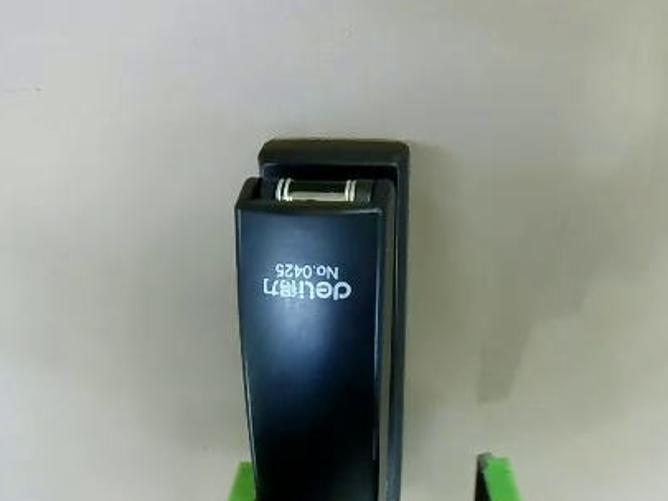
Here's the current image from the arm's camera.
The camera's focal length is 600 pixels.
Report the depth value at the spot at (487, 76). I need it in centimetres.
Approx. 11.8 cm.
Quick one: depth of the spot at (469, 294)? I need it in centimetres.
Approx. 14.5 cm.
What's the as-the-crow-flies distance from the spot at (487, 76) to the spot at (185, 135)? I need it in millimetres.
Approx. 69 mm.
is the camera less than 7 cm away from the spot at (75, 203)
No.
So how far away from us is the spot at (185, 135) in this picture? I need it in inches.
Approx. 5.3 in.
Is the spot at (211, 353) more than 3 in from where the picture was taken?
Yes.
